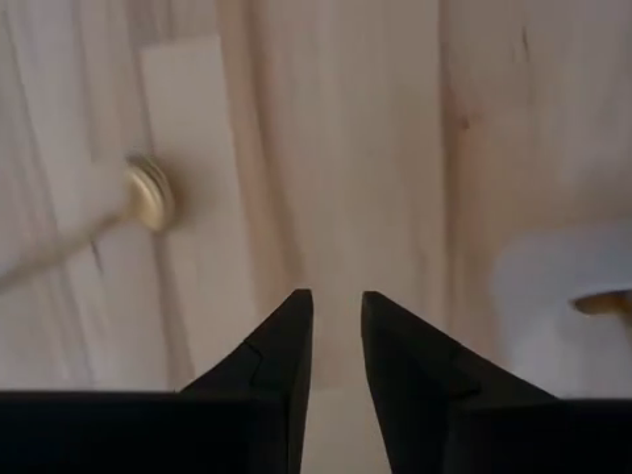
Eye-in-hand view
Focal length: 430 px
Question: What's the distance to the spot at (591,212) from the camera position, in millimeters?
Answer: 178

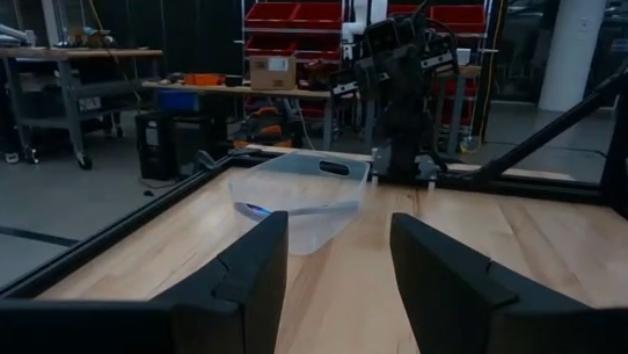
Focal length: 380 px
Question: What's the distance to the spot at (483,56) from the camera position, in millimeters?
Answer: 3550

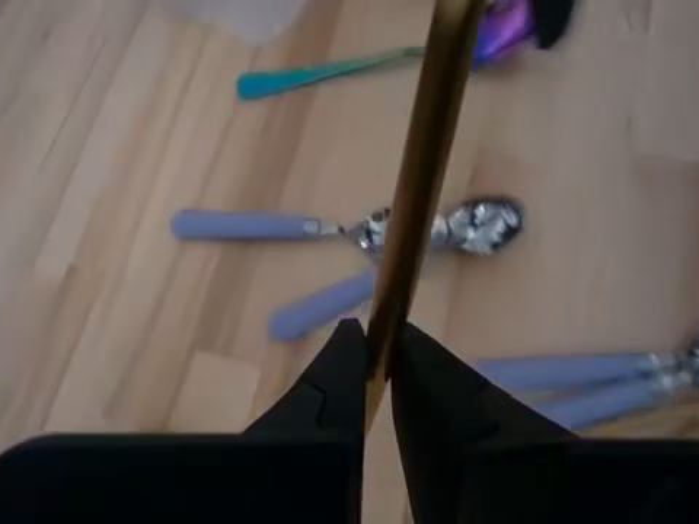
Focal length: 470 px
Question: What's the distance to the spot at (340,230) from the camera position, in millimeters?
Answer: 289

